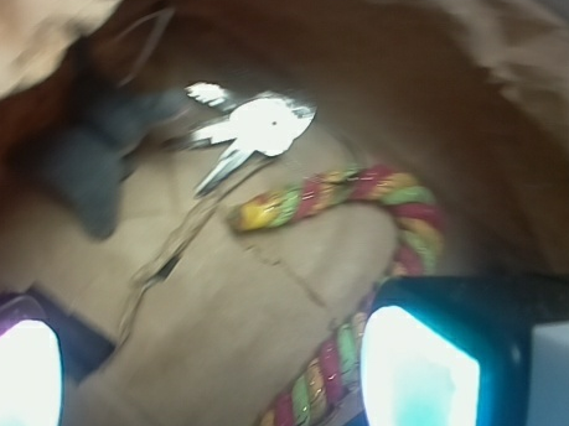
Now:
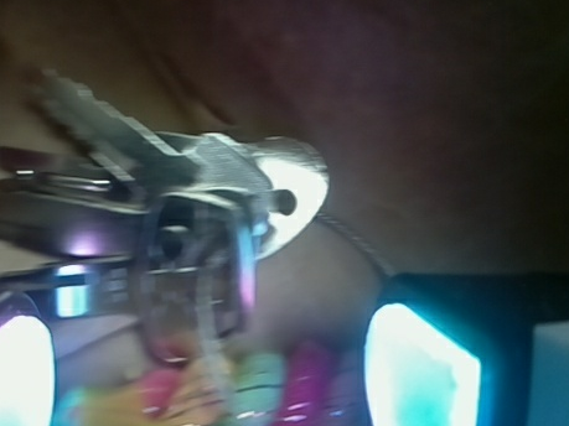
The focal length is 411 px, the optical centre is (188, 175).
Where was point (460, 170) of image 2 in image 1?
[360, 80]
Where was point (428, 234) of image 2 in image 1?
[359, 108]
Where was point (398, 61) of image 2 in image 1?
[320, 49]
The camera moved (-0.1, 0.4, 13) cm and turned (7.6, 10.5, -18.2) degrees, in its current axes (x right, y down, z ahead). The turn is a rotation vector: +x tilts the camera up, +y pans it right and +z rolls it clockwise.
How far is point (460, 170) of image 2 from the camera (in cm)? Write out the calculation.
Same point in image 1: (360, 80)
Lens distortion: too large to triangulate
Depth ≈ 7.5 cm
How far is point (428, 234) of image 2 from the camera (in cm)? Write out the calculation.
Same point in image 1: (359, 108)
Lens distortion: too large to triangulate
Depth ≈ 8.1 cm
